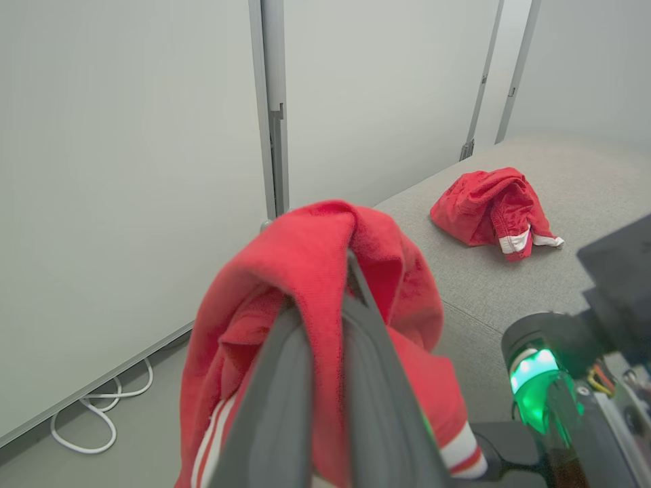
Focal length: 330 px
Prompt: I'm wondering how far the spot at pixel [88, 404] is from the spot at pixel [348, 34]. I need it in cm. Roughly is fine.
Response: 96 centimetres.

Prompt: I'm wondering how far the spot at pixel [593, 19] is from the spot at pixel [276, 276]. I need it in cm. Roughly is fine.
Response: 145 centimetres.

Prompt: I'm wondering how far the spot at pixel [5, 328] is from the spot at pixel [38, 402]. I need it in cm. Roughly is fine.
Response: 17 centimetres.

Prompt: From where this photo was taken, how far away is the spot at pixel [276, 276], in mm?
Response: 80 millimetres.

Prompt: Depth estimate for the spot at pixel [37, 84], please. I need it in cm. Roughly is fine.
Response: 41 centimetres.

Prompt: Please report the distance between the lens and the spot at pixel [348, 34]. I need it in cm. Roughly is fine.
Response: 74 centimetres.

